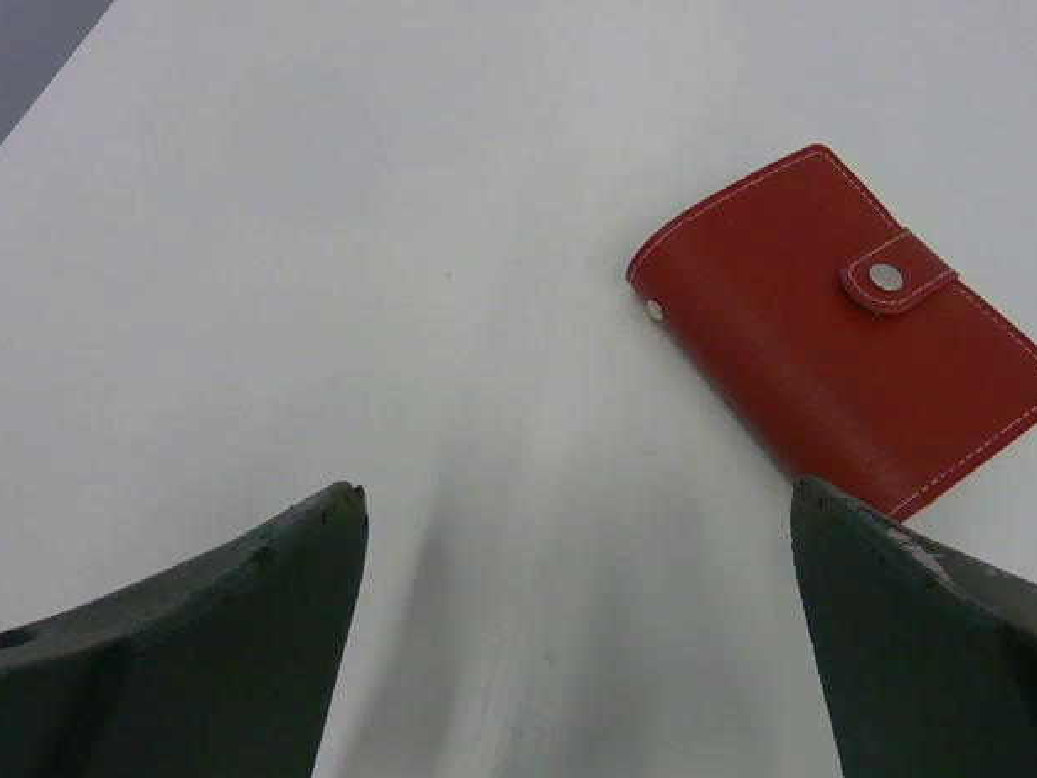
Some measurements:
In reality, the red cover is 2.8 inches wide.
In this image, the depth of the red cover is roughly 7.4 inches.
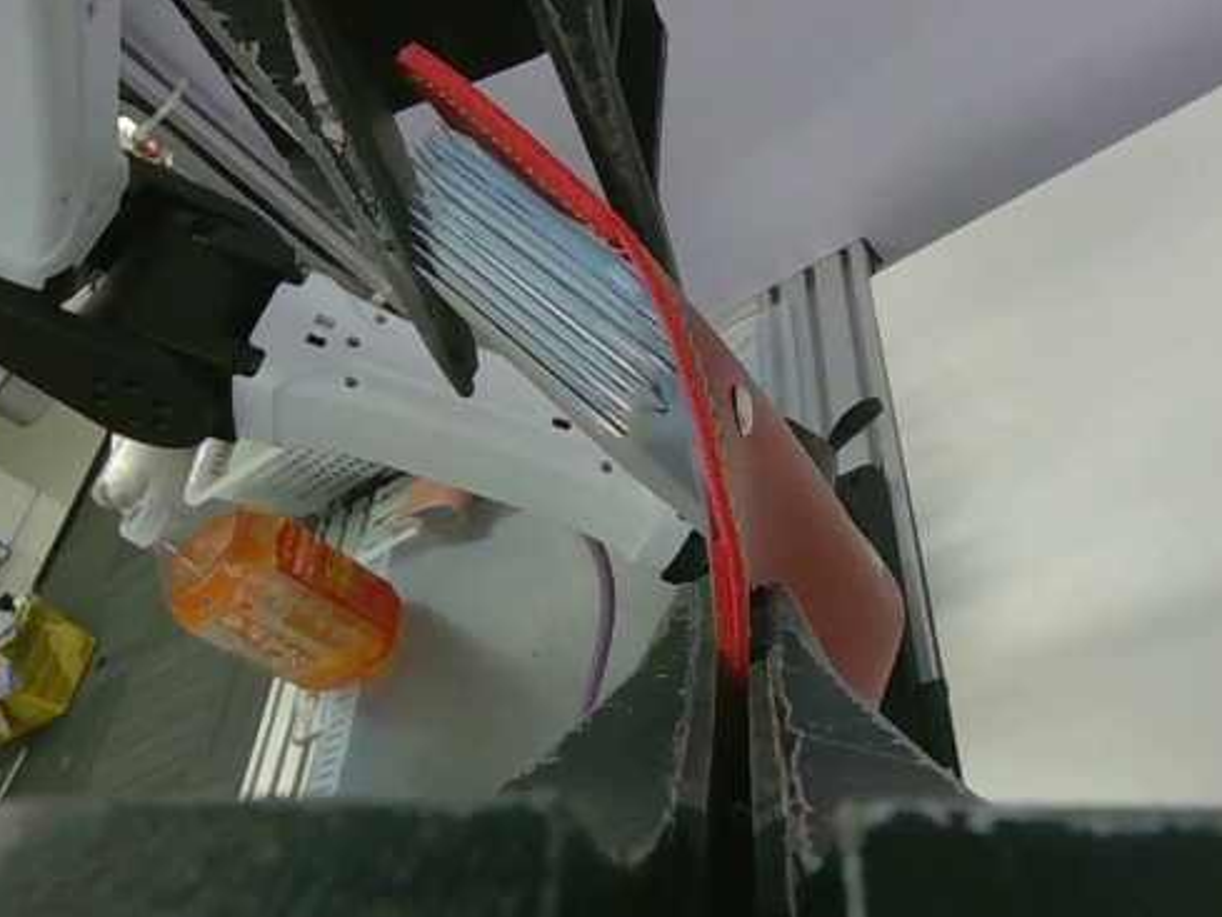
In reality, the bottle is 3.8 inches wide.
In this image, the depth of the bottle is roughly 29.2 inches.
